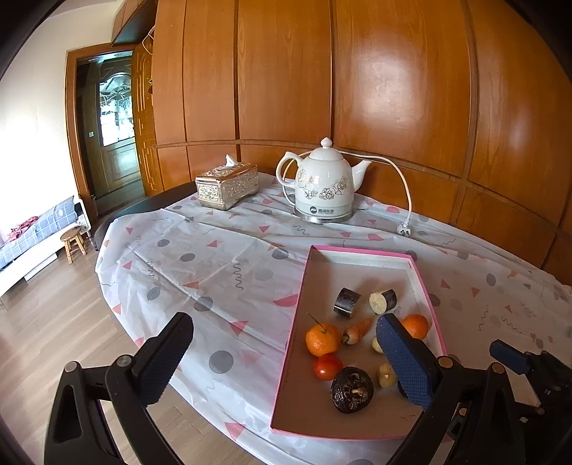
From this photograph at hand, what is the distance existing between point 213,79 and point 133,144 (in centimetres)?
359.8

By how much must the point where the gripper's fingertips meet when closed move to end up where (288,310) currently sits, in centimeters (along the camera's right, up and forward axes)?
(0.6, -4.9, 16.3)

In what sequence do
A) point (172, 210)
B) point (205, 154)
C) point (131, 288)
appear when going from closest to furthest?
point (131, 288) → point (172, 210) → point (205, 154)

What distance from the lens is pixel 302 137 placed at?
609 mm

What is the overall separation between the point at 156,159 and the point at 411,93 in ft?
4.590

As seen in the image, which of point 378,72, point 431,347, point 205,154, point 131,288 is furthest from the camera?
point 205,154

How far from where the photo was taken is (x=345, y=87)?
0.458 m

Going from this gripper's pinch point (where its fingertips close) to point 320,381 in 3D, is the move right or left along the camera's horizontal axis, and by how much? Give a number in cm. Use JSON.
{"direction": "right", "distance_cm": 3.9}

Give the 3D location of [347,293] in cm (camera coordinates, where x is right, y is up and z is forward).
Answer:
(8.1, -5.6, 26.9)

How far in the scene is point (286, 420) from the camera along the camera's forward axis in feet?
0.544

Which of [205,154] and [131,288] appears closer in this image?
[131,288]

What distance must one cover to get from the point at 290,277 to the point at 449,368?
0.302 meters

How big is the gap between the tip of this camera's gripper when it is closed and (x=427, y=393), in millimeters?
95

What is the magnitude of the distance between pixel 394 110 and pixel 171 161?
1137 millimetres

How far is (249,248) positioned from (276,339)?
0.674 ft

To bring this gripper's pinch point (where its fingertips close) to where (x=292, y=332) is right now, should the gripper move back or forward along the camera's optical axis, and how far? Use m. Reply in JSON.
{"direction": "forward", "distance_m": 0.103}

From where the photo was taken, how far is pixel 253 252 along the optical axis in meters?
0.410

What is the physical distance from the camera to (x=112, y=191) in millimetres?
2839

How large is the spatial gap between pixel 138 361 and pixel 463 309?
16.54 inches

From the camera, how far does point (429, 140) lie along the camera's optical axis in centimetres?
40.6

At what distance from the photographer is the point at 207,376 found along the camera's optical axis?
0.214 meters

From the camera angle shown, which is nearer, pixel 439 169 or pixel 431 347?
pixel 431 347

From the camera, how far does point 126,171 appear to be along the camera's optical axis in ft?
9.892

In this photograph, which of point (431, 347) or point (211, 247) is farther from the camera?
point (211, 247)

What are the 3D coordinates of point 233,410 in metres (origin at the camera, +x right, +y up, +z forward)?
(-0.055, -0.176, 0.189)

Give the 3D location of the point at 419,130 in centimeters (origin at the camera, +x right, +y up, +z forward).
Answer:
(33.5, 29.4, 40.9)

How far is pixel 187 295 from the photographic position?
0.314m
